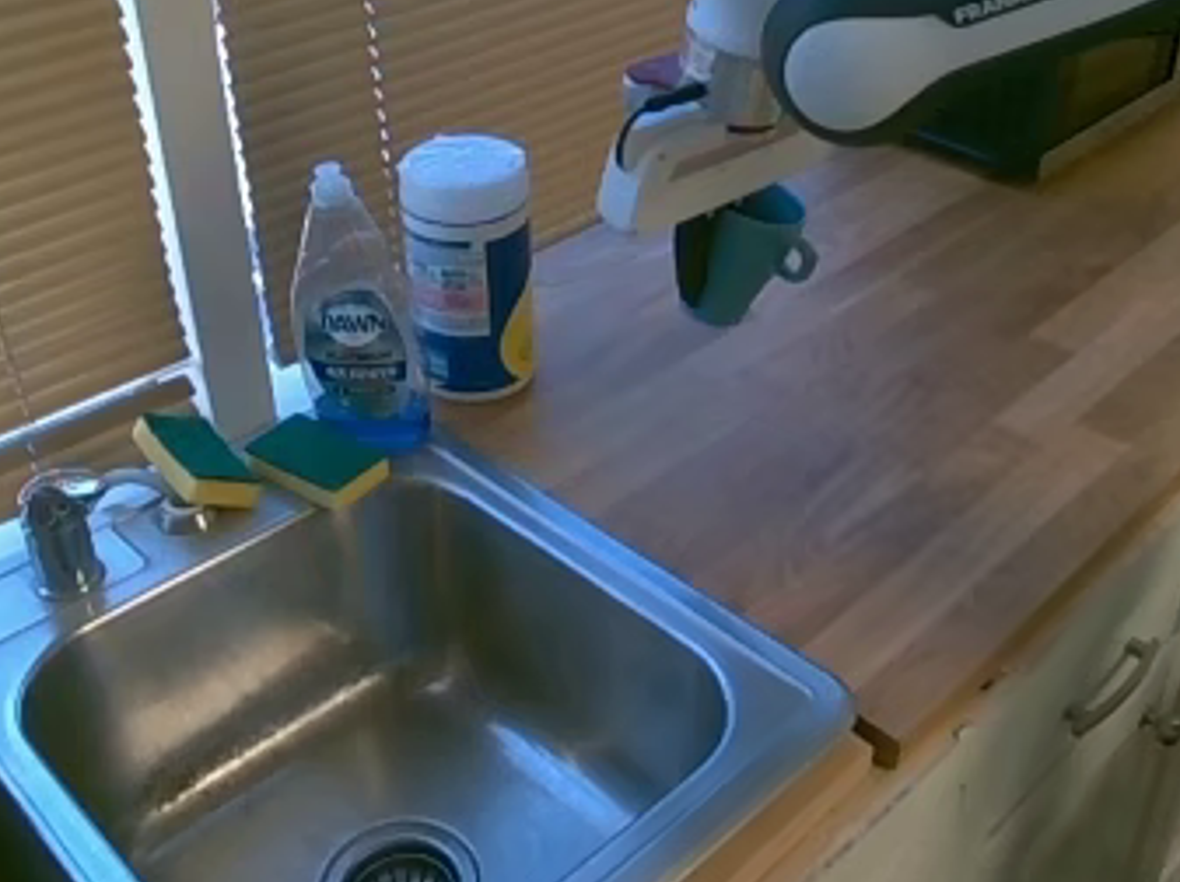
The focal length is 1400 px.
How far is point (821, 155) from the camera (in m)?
1.013
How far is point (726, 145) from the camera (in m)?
0.936
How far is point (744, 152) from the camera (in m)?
0.950
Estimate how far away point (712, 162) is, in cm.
93.3
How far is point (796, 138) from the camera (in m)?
0.980
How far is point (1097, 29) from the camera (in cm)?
70.0
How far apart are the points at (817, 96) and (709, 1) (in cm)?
14.8
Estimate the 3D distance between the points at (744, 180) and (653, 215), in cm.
8.3
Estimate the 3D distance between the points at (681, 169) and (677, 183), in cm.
1.0
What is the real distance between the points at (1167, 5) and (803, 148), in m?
0.337
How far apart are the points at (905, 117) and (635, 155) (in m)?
0.194
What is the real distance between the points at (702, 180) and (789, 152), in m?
0.085
